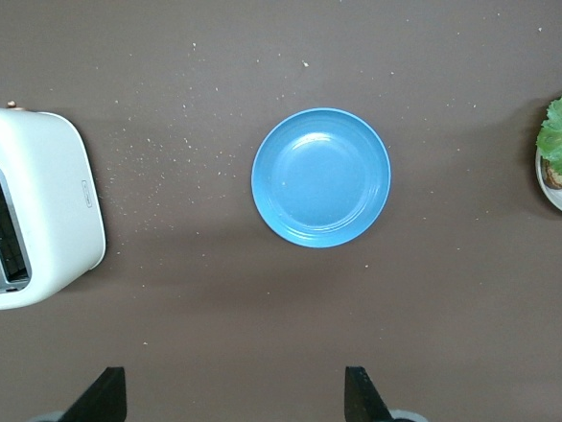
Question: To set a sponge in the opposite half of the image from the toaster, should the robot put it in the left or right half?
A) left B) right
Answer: B) right

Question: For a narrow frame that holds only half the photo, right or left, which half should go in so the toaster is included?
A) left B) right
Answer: A) left

